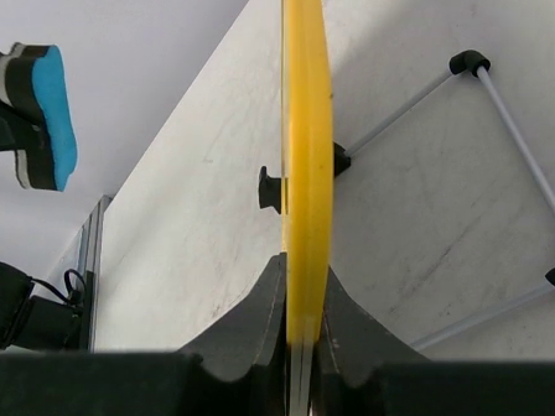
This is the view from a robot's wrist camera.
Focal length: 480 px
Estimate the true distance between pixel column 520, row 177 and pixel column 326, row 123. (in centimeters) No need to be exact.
Best guess: 18cm.
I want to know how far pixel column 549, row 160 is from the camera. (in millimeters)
Looks like 204mm.
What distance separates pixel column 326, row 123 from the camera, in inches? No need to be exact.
That's 3in.
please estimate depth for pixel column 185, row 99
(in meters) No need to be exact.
Around 0.74m.
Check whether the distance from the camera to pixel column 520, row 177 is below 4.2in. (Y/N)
N
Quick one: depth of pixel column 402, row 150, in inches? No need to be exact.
Its depth is about 11in.
